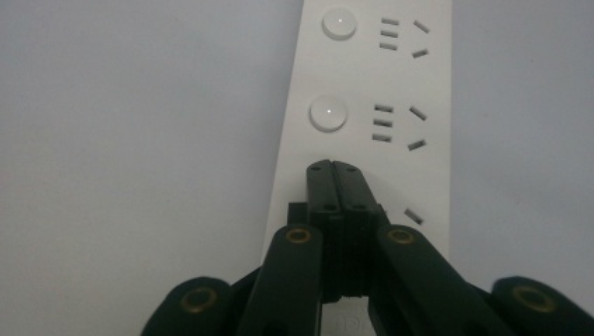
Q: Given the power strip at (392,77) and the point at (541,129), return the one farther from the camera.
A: the point at (541,129)
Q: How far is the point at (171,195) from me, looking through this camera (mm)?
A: approximately 137 mm
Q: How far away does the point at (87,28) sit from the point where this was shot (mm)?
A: approximately 156 mm
